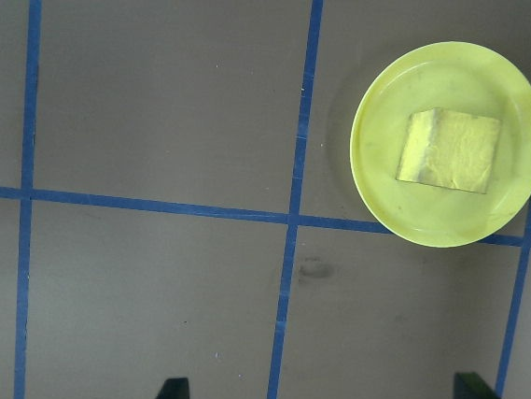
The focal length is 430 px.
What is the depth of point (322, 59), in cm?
39.1
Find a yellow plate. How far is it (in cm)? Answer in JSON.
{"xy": [461, 77], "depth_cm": 40.0}
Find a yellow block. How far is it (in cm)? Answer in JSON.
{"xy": [450, 145], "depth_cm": 35.0}
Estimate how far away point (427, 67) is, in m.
0.395
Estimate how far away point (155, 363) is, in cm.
42.0
